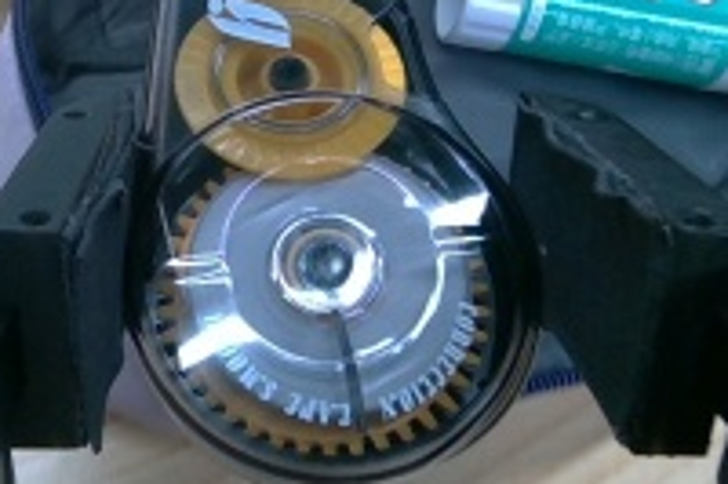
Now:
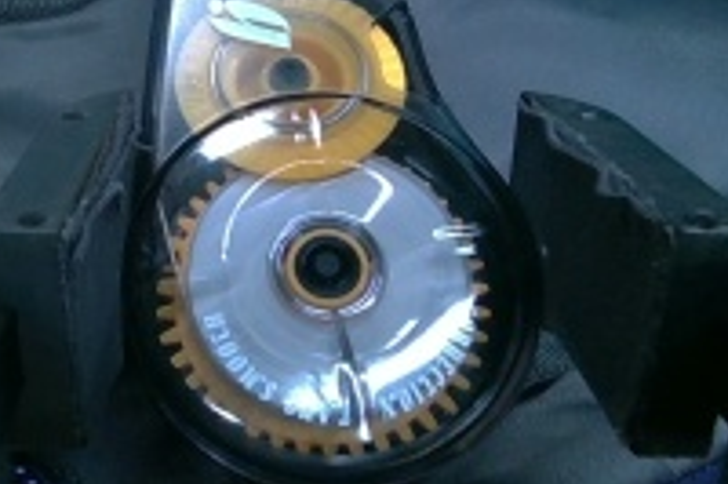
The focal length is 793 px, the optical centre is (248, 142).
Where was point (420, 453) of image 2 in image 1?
moved
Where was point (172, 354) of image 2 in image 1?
moved
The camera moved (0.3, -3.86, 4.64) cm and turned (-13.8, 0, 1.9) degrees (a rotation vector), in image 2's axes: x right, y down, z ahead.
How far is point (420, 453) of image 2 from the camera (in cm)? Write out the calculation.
Match in image 1: it moved, so can't triangulate
Estimated depth ≈ 8.3 cm
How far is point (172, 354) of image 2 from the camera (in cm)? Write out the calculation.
Match in image 1: it moved, so can't triangulate
Estimated depth ≈ 8.5 cm
